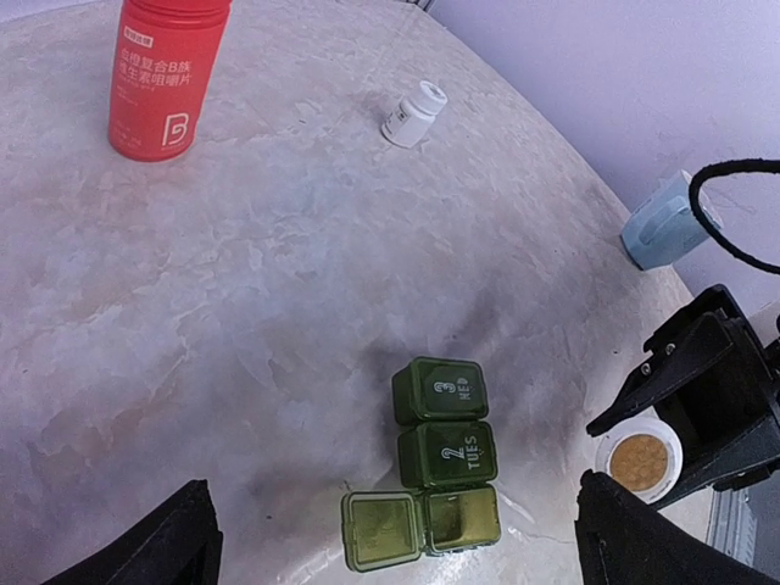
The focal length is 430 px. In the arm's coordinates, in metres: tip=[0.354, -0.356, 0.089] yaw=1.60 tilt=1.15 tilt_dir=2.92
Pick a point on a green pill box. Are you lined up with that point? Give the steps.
Green pill box: at (432, 389)
Where the gripper would land if it went straight down: (300, 527)
Error right in the picture ≈ 0.047 m
Error up in the picture ≈ 0.060 m
Picture right, in the arm's axes = (cos(yaw), sin(yaw)) = (cos(1.60), sin(1.60)) = (-0.029, 1.000)
Picture up, in the arm's axes = (-sin(yaw), cos(yaw)) = (-1.000, -0.029)
Move = error right × picture right + error up × picture up = 0.047 × (-0.029, 1.000) + 0.060 × (-1.000, -0.029) = (-0.061, 0.045) m
New position = tip + move = (0.354, -0.356) + (-0.061, 0.045) = (0.293, -0.311) m
Length of the move = √((-0.061)² + 0.045²) = 0.076 m
Lined up (within 0.02 m)? 0.076 ≥ 0.02, so no
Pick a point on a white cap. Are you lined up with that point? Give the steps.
White cap: at (429, 98)
Where the gripper would land if it went straight down: (300, 527)
Error right in the picture ≈ 0.048 m
Error up in the picture ≈ 0.267 m
Picture right, in the arm's axes = (cos(yaw), sin(yaw)) = (cos(1.60), sin(1.60)) = (-0.029, 1.000)
Picture up, in the arm's axes = (-sin(yaw), cos(yaw)) = (-1.000, -0.029)
Move = error right × picture right + error up × picture up = 0.048 × (-0.029, 1.000) + 0.267 × (-1.000, -0.029) = (-0.268, 0.040) m
New position = tip + move = (0.354, -0.356) + (-0.268, 0.040) = (0.086, -0.316) m
Length of the move = √((-0.268)² + 0.040²) = 0.271 m
Lined up (within 0.02 m)? 0.271 ≥ 0.02, so no
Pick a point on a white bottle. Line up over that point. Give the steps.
White bottle: at (410, 121)
Where the gripper would land if it went straight down: (300, 527)
Error right in the picture ≈ 0.045 m
Error up in the picture ≈ 0.264 m
Picture right, in the arm's axes = (cos(yaw), sin(yaw)) = (cos(1.60), sin(1.60)) = (-0.029, 1.000)
Picture up, in the arm's axes = (-sin(yaw), cos(yaw)) = (-1.000, -0.029)
Move = error right × picture right + error up × picture up = 0.045 × (-0.029, 1.000) + 0.264 × (-1.000, -0.029) = (-0.265, 0.037) m
New position = tip + move = (0.354, -0.356) + (-0.265, 0.037) = (0.089, -0.319) m
Length of the move = √((-0.265)² + 0.037²) = 0.268 m
Lined up to begin with (within 0.02 m)? 0.268 ≥ 0.02, so no
